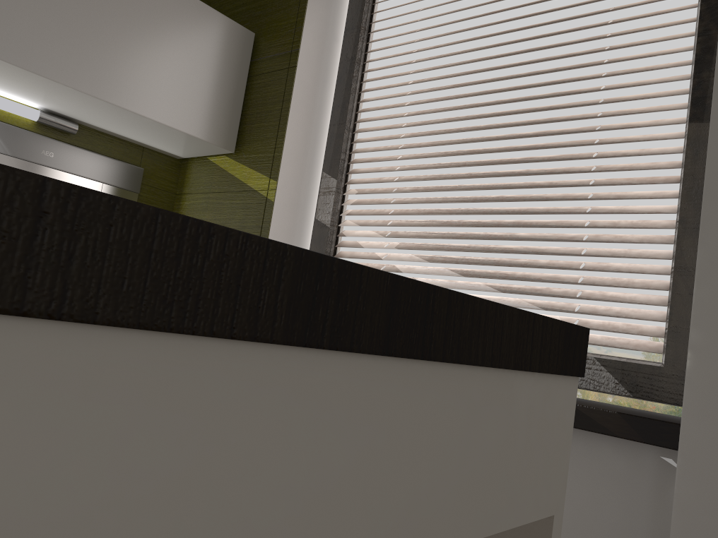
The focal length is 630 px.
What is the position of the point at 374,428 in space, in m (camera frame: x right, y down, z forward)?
(0.01, 0.10, 0.40)

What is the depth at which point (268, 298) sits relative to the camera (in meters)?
0.32

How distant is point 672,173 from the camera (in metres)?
11.7

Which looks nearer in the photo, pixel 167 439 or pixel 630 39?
pixel 167 439

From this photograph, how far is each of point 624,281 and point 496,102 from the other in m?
0.62

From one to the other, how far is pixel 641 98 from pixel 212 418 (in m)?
1.48

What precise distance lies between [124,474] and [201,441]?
0.04m

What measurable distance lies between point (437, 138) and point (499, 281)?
272cm

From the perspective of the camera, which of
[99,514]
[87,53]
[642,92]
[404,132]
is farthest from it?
[642,92]

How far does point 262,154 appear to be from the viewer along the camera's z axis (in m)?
2.07

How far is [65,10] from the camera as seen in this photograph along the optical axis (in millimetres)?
1690

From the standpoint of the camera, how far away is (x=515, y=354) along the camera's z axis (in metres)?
0.54

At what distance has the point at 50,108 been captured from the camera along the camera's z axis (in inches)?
76.4

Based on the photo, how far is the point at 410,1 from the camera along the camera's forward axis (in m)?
11.0

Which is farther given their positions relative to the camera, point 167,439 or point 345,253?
point 345,253

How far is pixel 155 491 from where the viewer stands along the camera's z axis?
28 centimetres

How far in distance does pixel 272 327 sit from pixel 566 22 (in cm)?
1267

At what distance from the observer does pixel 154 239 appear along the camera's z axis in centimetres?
27

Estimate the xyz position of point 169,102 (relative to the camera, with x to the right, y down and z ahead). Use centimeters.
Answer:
(-59, -52, 194)

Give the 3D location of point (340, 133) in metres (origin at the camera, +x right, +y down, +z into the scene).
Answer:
(-0.06, -0.45, 2.08)

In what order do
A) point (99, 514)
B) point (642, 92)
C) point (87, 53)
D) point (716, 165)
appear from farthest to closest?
1. point (642, 92)
2. point (87, 53)
3. point (716, 165)
4. point (99, 514)

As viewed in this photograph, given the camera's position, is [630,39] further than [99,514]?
Yes

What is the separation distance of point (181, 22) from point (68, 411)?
76.8 inches
